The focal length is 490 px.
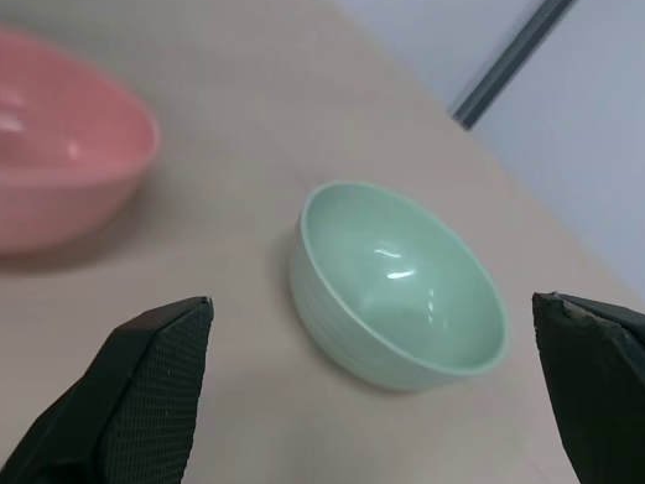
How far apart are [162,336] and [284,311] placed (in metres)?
0.187

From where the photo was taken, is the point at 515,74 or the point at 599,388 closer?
the point at 599,388

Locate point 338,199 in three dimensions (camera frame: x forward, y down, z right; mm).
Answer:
(280, -24, 9)

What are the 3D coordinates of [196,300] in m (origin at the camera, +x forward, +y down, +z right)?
(0.101, 0.012, -0.026)

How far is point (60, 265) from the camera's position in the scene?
8.34 inches

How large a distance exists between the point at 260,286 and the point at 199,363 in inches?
6.65

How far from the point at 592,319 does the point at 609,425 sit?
1.6cm

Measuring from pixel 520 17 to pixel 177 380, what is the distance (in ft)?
2.833

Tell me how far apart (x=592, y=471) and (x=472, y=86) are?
0.817m

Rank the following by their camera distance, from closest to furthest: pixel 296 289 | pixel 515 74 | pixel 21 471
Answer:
pixel 21 471
pixel 296 289
pixel 515 74

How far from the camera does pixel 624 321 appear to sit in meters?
0.074

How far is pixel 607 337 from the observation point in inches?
2.85

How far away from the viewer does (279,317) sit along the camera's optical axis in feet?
0.843

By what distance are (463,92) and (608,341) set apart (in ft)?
2.655

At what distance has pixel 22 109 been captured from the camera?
24.3 centimetres

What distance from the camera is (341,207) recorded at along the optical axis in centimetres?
28.6

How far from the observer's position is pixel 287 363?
0.239 m

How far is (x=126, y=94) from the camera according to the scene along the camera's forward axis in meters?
0.242

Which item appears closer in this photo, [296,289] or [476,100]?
[296,289]

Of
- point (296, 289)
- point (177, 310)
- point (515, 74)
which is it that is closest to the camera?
point (177, 310)

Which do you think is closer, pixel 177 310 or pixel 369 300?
pixel 177 310

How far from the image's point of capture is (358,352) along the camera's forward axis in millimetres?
219

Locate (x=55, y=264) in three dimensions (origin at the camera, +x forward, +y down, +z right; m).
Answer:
(0.211, 0.010, -0.116)
